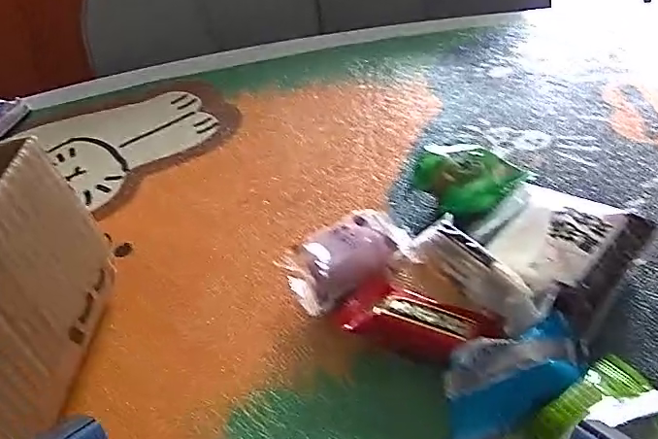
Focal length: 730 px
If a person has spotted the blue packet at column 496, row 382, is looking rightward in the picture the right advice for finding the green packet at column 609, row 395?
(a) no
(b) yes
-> (b)
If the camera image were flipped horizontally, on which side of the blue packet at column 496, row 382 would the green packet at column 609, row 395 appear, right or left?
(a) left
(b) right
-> (a)
